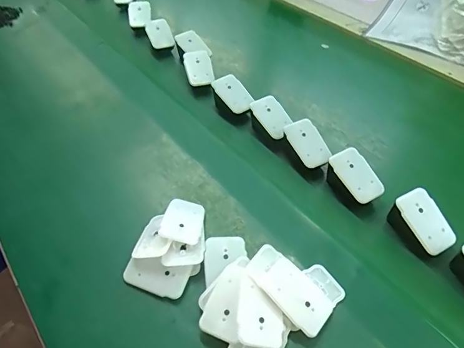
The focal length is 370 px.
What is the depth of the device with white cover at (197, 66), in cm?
61.9
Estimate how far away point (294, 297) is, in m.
0.353
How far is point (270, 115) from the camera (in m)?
0.527
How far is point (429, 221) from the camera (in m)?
0.396
